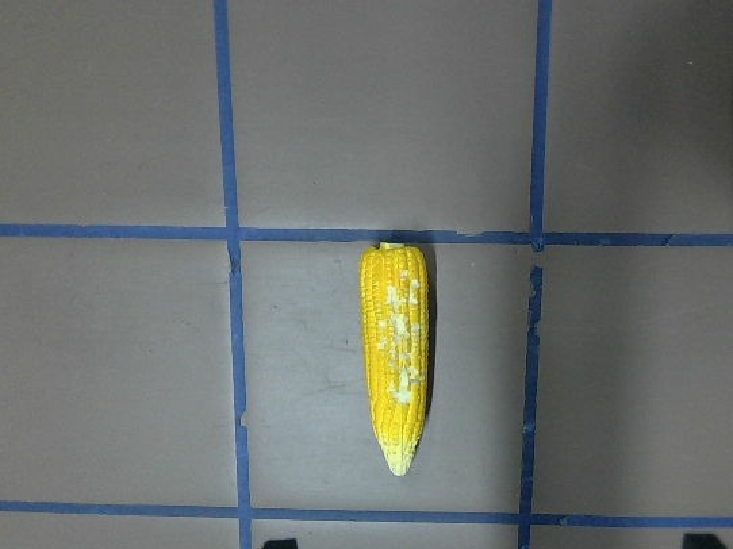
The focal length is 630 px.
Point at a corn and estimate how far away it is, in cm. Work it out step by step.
Location: (395, 317)
Edges: (391, 243), (400, 474)
Span in pixels = sqrt((400 - 391)^2 + (474 - 243)^2) = 231 px
Actual span: about 18.1 cm
Distance = focal length * actual span / span in pixels = 630 * 18.1 / 231 = 49.4 cm
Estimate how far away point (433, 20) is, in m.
0.46
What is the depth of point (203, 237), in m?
0.49
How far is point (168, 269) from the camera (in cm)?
49.6
